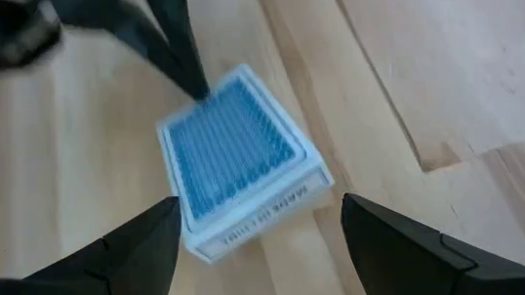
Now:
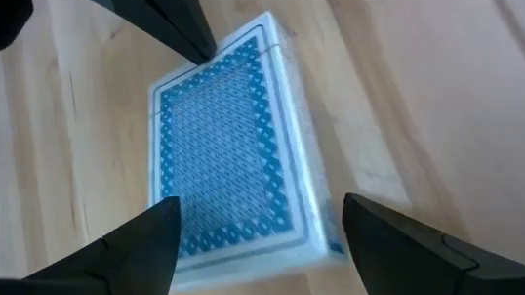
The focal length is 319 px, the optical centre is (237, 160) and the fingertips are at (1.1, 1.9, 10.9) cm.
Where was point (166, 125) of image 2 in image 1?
[177, 149]
